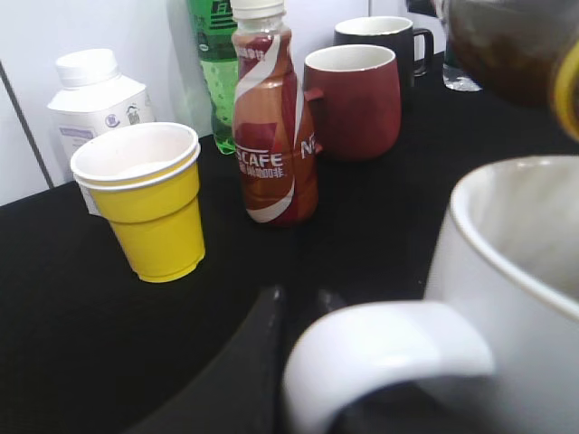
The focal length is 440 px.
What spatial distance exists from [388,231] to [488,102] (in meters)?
0.245

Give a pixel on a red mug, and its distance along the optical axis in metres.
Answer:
(354,99), 0.353 metres

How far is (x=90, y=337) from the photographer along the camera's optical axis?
0.242 meters

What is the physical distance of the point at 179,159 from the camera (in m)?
0.240

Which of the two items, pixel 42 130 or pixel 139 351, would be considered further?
pixel 42 130

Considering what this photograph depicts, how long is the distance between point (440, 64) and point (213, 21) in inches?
13.21

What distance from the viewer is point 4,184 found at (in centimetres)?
36.5

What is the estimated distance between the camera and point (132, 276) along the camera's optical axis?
28.1 centimetres

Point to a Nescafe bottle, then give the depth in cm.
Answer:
(270, 127), 27.6 cm

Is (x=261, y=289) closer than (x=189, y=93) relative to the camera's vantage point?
Yes

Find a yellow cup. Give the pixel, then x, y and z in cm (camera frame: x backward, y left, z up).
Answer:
(149, 202), at (-24.1, 7.6, -0.1)

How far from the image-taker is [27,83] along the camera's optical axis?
349mm

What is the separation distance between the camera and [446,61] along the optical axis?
0.507m

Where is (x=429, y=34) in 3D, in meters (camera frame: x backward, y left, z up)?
(-0.484, -0.151, 0.180)

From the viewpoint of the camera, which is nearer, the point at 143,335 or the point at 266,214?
the point at 143,335

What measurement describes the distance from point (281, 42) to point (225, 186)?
140 millimetres

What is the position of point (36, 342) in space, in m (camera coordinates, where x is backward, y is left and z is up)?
(-0.242, 0.136, -0.076)

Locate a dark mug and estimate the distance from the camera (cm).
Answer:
(379, 41), 42.5 cm

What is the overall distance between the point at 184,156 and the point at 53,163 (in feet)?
0.649

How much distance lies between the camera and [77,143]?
0.314m

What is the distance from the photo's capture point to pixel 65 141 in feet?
1.043

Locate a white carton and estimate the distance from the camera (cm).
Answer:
(94, 99), 29.7 cm
